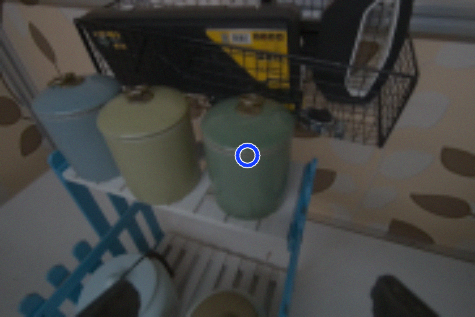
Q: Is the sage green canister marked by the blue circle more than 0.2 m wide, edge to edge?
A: No.
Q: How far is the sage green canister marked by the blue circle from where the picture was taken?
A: Looks like 0.187 m.
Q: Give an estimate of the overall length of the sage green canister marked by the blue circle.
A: Looks like 0.109 m.
